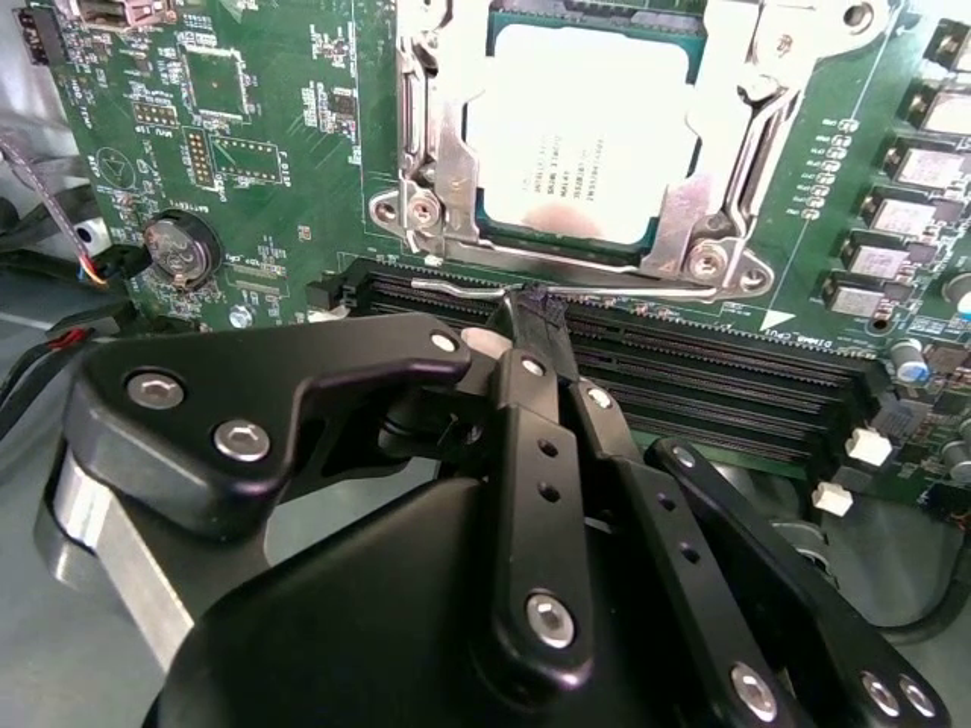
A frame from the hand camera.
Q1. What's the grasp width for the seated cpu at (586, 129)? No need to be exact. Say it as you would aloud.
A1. five centimetres

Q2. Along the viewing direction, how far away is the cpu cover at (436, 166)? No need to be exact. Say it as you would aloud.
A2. fourteen centimetres

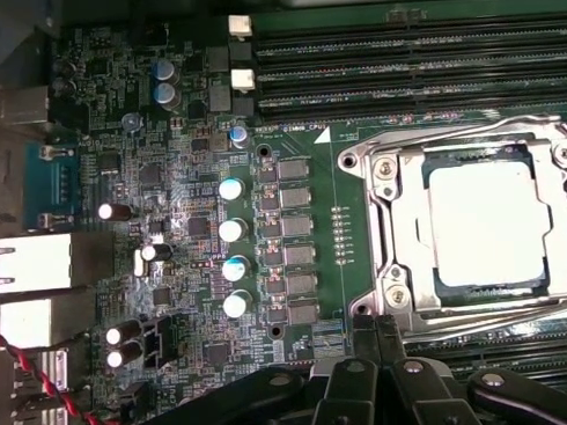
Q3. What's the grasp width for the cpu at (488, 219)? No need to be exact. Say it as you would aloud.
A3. four centimetres

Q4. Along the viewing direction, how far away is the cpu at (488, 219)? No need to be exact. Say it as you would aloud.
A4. seventeen centimetres

